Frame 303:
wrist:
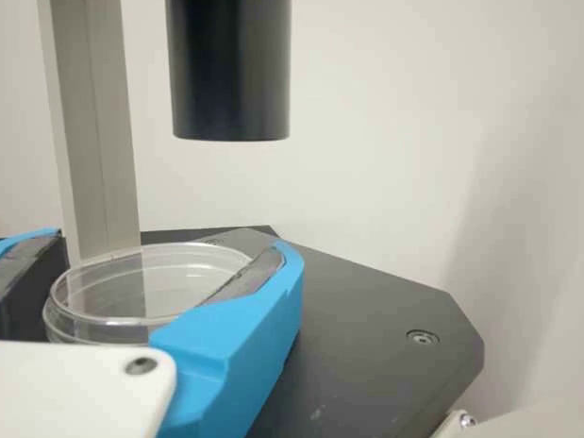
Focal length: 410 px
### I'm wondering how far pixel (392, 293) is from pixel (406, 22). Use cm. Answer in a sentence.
It's about 57 cm.

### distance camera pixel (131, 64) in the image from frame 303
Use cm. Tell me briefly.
Maybe 82 cm.

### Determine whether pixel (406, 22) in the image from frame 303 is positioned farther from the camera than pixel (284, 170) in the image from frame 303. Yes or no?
No

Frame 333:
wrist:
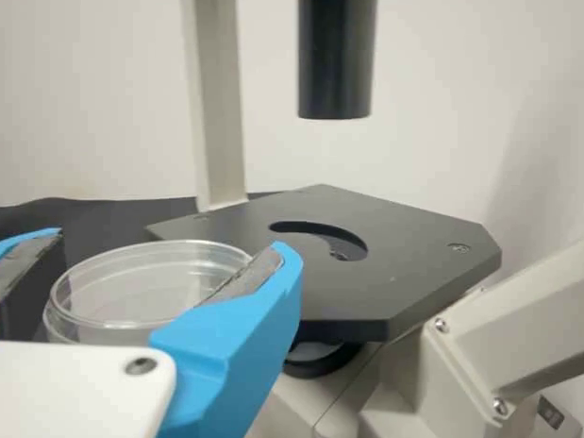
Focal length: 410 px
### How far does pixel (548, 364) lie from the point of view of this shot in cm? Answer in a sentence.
It's about 16 cm away.

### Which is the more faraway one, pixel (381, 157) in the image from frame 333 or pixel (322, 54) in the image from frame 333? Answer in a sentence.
Pixel (381, 157) in the image from frame 333 is further.

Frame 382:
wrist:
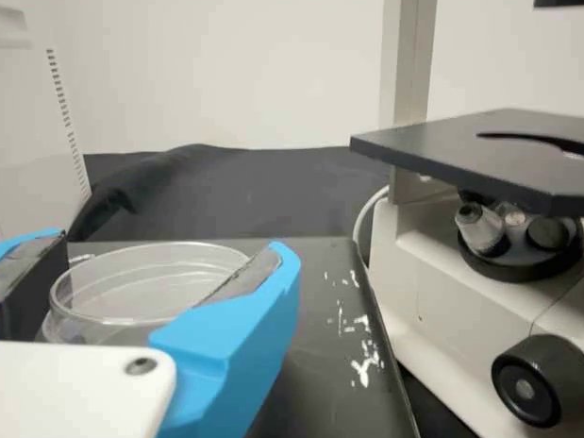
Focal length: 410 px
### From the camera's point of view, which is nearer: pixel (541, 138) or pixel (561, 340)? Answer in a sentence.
Pixel (561, 340) is closer.

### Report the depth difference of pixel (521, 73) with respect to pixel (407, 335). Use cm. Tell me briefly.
60 cm.

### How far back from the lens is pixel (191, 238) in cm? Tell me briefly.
59 cm, roughly.

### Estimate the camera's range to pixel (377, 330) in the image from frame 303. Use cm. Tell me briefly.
About 13 cm.

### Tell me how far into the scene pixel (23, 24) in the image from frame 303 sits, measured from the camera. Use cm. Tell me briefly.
78 cm, roughly.

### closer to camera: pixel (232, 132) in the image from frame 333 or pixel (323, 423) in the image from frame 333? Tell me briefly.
Looks like pixel (323, 423) in the image from frame 333.

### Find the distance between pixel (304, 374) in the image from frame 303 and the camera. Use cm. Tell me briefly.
Looks like 11 cm.

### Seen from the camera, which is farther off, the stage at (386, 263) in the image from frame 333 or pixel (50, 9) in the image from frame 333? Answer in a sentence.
Pixel (50, 9) in the image from frame 333, it's more distant.

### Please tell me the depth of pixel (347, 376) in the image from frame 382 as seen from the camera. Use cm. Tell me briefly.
Around 18 cm.

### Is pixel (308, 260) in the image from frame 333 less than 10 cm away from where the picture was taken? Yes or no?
No

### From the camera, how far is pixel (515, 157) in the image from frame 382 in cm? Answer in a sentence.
It's 24 cm away.

